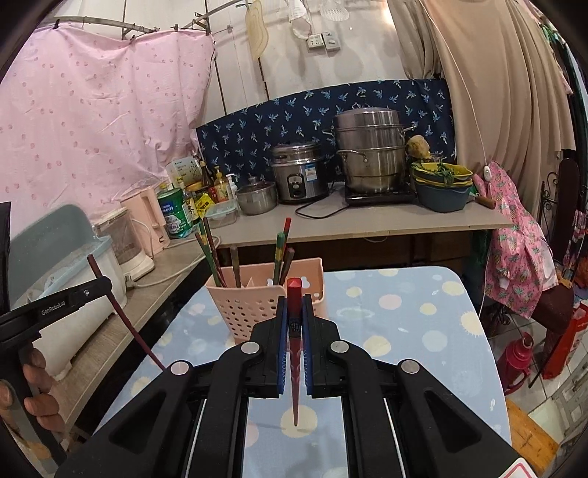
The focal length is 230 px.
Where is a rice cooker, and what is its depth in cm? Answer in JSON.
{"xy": [298, 168], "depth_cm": 91.3}
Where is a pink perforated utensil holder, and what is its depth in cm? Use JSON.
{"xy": [241, 307], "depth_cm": 35.2}
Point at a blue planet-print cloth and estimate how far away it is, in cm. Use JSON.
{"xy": [413, 312], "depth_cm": 38.2}
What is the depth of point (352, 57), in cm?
90.6
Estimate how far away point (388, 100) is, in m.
0.904
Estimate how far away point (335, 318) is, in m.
0.423
